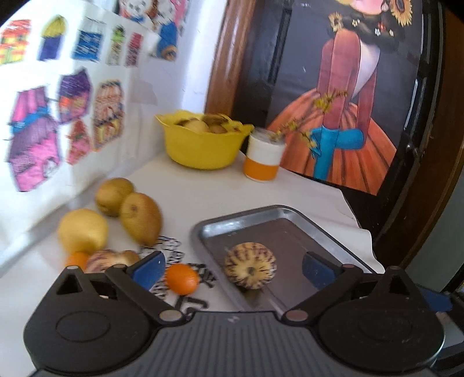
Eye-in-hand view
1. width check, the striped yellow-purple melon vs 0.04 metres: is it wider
Yes
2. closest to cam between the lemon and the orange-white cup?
The lemon.
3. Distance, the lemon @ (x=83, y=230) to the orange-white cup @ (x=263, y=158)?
0.358 metres
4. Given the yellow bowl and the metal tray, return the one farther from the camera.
Farther: the yellow bowl
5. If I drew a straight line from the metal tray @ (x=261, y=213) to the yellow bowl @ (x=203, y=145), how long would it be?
Best guess: 0.171 metres.
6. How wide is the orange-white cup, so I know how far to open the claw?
Somewhere near 0.077 metres.
